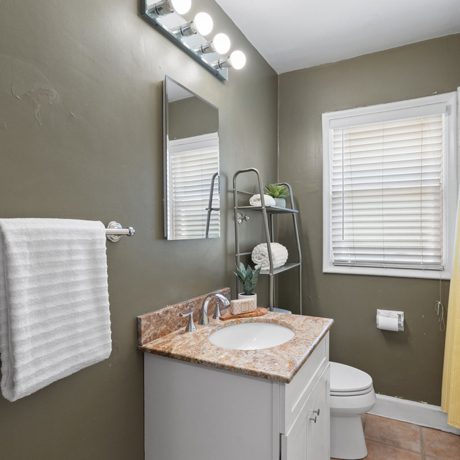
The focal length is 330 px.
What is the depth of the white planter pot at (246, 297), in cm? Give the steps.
Opposite edges: (238, 298), (257, 298)
Real size ≈ 9.3 cm
Size in the image = 257 − 238 = 19 px
Depth = focal length × real size / size in the image = 330 × 9.3 / 19 = 161.5 cm
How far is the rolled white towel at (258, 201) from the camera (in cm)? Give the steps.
Opposite edges: (249, 200), (274, 200)
Real size ≈ 14.4 cm
Size in the image = 274 − 249 = 25 px
Depth = focal length × real size / size in the image = 330 × 14.4 / 25 = 190.1 cm
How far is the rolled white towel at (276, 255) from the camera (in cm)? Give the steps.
Opposite edges: (251, 256), (288, 256)
Real size ≈ 21.2 cm
Size in the image = 288 − 251 = 37 px
Depth = focal length × real size / size in the image = 330 × 21.2 / 37 = 189.1 cm
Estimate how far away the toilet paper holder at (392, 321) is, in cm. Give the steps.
Opposite edges: (376, 320), (404, 320)
Real size ≈ 17.3 cm
Size in the image = 404 − 376 = 28 px
Depth = focal length × real size / size in the image = 330 × 17.3 / 28 = 203.9 cm
